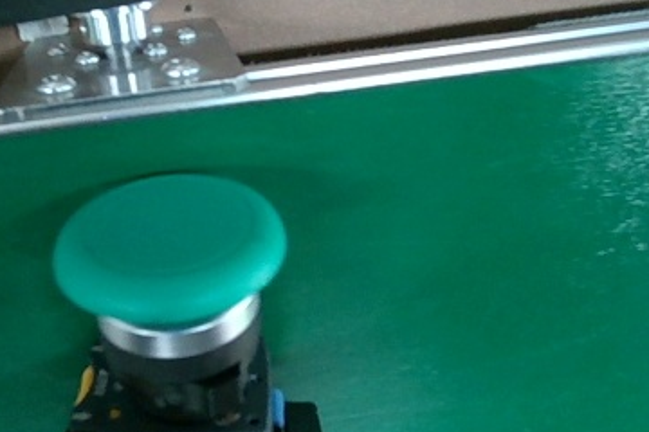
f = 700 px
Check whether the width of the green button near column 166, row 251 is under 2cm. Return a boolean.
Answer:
false
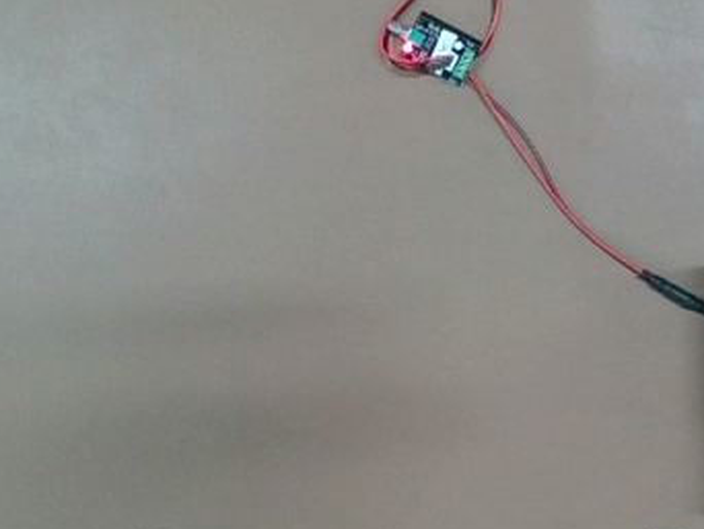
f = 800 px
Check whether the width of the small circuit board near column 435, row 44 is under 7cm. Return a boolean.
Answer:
true
